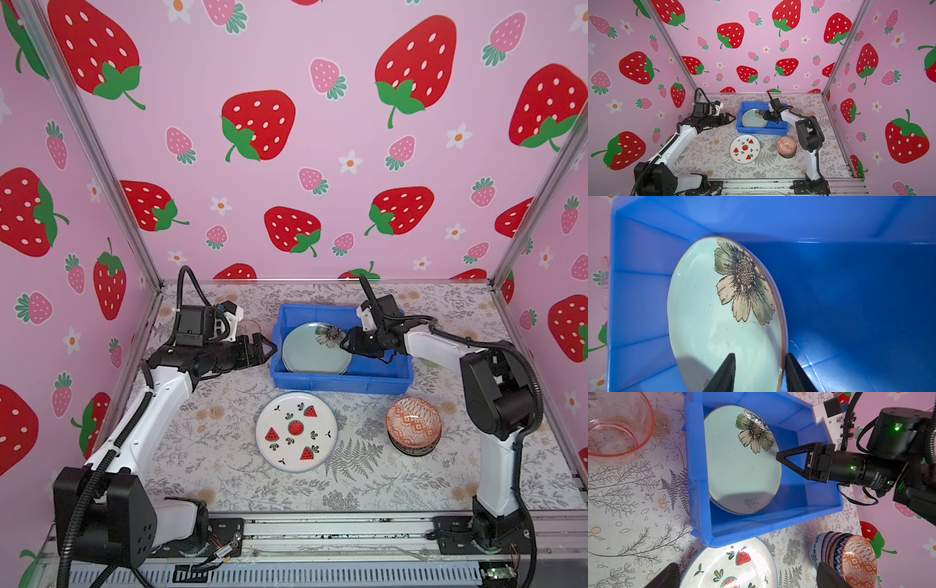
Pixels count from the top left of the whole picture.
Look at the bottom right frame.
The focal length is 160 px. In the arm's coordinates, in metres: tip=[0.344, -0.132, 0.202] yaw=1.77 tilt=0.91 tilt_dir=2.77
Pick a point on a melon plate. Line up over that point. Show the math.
Melon plate: pixel (726, 584)
Spot straight below the gripper: (677, 543)
Offset right in the image ~ 0.088 m
Offset up in the image ~ -0.069 m
Image right, in the arm's axes = (cos(yaw), sin(yaw)) = (cos(1.77), sin(1.77)) = (-0.198, 0.980)
Image up, in the arm's axes = (-sin(yaw), cos(yaw)) = (-0.980, -0.198)
Move = offset right * image right + offset up * image up = 0.088 * (-0.198, 0.980) + (-0.069) * (-0.980, -0.198) = (0.050, 0.100) m
Target = tip + move = (0.344, -0.132) + (0.050, 0.100) = (0.394, -0.032) m
Length of the move = sqrt(0.050**2 + 0.100**2) = 0.112 m
Lined up before moving (within 0.02 m)? 0.112 >= 0.02, so no
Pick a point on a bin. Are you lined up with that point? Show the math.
Bin: pixel (696, 456)
Spot straight below the gripper: (677, 543)
Offset right in the image ~ -0.009 m, after correcting for the viewing angle (in raw pixels, the point is right of the landing spot)
Offset up in the image ~ 0.100 m
Image right, in the arm's axes = (cos(yaw), sin(yaw)) = (cos(1.77), sin(1.77)) = (-0.198, 0.980)
Image up, in the arm's axes = (-sin(yaw), cos(yaw)) = (-0.980, -0.198)
Move = offset right * image right + offset up * image up = -0.009 * (-0.198, 0.980) + 0.100 * (-0.980, -0.198) = (-0.096, -0.029) m
Target = tip + move = (0.344, -0.132) + (-0.096, -0.029) = (0.248, -0.161) m
Length of the move = sqrt((-0.096)**2 + (-0.029)**2) = 0.100 m
Lined up (within 0.02 m)? 0.100 >= 0.02, so no
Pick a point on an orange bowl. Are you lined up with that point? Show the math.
Orange bowl: pixel (859, 565)
Spot straight below the gripper: (677, 543)
Offset right in the image ~ 0.410 m
Offset up in the image ~ -0.065 m
Image right, in the arm's axes = (cos(yaw), sin(yaw)) = (cos(1.77), sin(1.77)) = (-0.198, 0.980)
Image up, in the arm's axes = (-sin(yaw), cos(yaw)) = (-0.980, -0.198)
Move = offset right * image right + offset up * image up = 0.410 * (-0.198, 0.980) + (-0.065) * (-0.980, -0.198) = (-0.017, 0.415) m
Target = tip + move = (0.344, -0.132) + (-0.017, 0.415) = (0.327, 0.283) m
Length of the move = sqrt((-0.017)**2 + 0.415**2) = 0.415 m
Lined up (within 0.02 m)? 0.415 >= 0.02, so no
